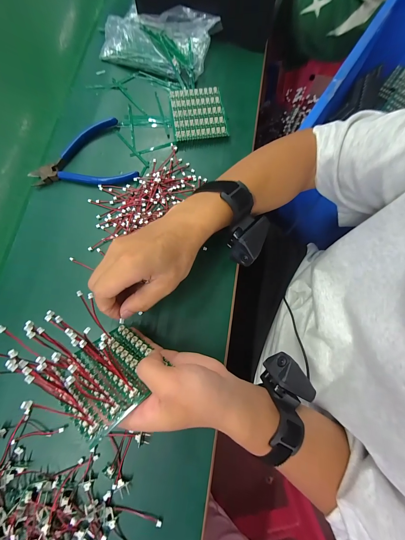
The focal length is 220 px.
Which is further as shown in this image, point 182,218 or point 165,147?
point 165,147

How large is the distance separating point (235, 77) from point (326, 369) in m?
0.48

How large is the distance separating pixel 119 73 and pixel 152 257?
374 millimetres

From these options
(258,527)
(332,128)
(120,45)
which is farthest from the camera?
(258,527)

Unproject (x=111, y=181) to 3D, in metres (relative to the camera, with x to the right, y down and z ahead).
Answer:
(-0.128, -0.125, 0.314)

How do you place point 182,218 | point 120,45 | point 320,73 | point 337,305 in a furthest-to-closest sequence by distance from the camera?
point 320,73, point 120,45, point 337,305, point 182,218

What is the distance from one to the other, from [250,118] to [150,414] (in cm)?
41.4

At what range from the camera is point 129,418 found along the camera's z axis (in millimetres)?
185

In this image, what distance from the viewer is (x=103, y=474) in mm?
235

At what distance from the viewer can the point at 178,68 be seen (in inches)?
13.85

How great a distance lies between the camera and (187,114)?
1.105 ft

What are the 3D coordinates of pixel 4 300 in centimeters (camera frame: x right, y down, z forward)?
(-26.5, 4.1, 30.0)

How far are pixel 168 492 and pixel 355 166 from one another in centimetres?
40.6

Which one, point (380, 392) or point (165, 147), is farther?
point (165, 147)

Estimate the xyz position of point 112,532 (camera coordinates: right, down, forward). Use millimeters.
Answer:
(-92, 264, 229)

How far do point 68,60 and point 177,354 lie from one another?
34.96 inches

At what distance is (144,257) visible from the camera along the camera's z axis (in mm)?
190

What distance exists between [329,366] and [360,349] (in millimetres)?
63

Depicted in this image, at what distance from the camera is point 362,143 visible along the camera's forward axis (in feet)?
0.79

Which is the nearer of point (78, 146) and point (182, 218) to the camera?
point (182, 218)

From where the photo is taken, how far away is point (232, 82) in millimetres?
372

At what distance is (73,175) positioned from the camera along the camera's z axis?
1.023 feet

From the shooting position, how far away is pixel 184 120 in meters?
0.33
